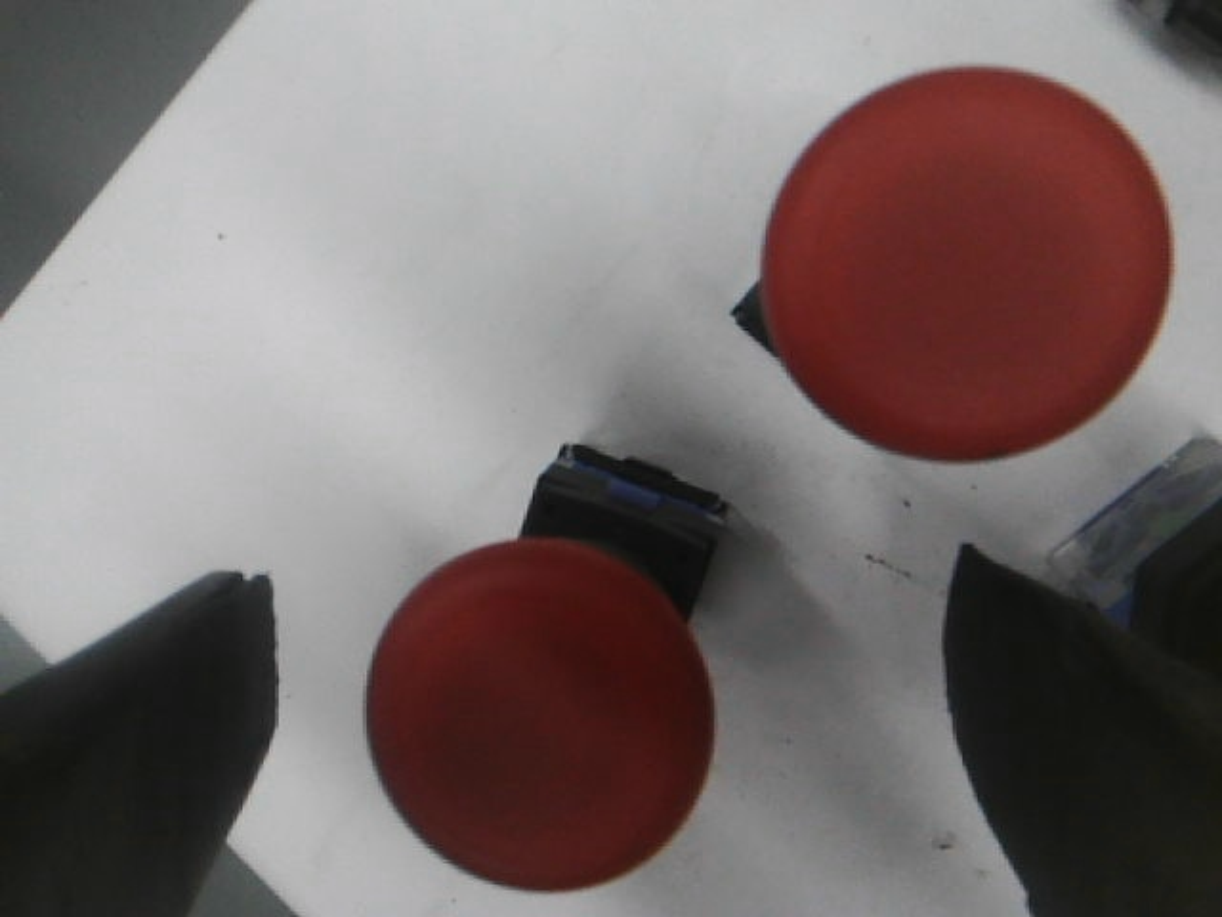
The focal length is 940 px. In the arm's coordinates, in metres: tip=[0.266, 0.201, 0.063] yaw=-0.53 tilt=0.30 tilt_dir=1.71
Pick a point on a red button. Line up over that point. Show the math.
Red button: pixel (969, 243)
Where the gripper would land: (609, 687)
Offset right in the picture ≈ 0.035 m
Offset up in the picture ≈ 0.054 m
Picture right, in the arm's axes = (cos(yaw), sin(yaw)) = (cos(-0.53), sin(-0.53)) = (0.863, -0.506)
Picture up, in the arm's axes = (-sin(yaw), cos(yaw)) = (0.506, 0.863)
Move = offset right * picture right + offset up * picture up = 0.035 * (0.863, -0.506) + 0.054 * (0.506, 0.863) = (0.058, 0.029) m
New position = tip + move = (0.266, 0.201) + (0.058, 0.029) = (0.324, 0.230) m
Distance to move = sqrt(0.058^2 + 0.029^2) = 0.065 m
Lined up to begin with (within 0.02 m)? 0.065 >= 0.02, so no
